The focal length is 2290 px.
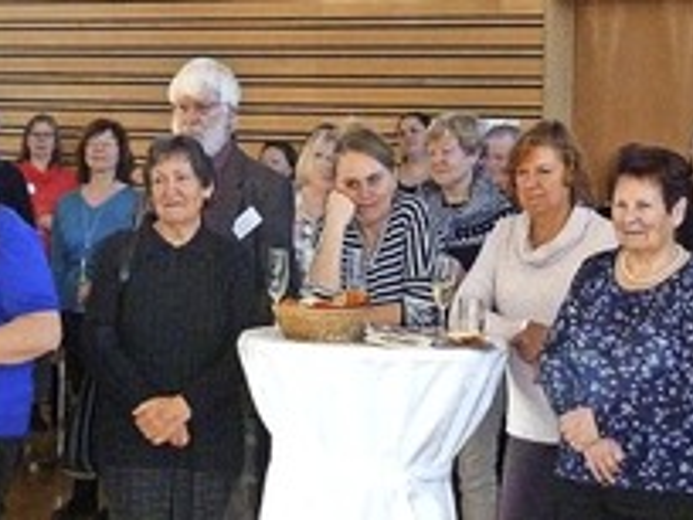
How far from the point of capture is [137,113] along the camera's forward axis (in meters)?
11.0

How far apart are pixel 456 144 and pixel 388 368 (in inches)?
83.8

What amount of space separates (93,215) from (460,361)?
273 cm

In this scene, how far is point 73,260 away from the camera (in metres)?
7.15

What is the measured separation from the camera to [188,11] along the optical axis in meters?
10.9

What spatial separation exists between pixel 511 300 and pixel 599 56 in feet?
16.0

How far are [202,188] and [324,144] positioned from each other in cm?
158

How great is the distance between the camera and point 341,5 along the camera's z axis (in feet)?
34.5

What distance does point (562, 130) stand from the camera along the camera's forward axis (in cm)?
542

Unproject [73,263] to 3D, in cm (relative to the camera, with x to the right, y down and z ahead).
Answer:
(-86, 1, 714)

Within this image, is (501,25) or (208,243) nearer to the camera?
(208,243)

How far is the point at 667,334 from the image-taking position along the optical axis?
187 inches

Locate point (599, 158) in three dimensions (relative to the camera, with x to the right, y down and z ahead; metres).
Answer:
(1.12, -0.45, 10.19)

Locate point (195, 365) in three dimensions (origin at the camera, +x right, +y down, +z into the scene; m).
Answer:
(-0.34, 0.24, 5.21)

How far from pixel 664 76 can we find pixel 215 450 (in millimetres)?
5166

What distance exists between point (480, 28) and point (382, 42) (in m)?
0.50

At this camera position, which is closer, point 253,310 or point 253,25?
point 253,310

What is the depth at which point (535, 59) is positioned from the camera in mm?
10050

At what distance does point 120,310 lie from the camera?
17.2 feet

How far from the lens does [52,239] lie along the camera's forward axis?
732cm

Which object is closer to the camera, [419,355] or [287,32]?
[419,355]
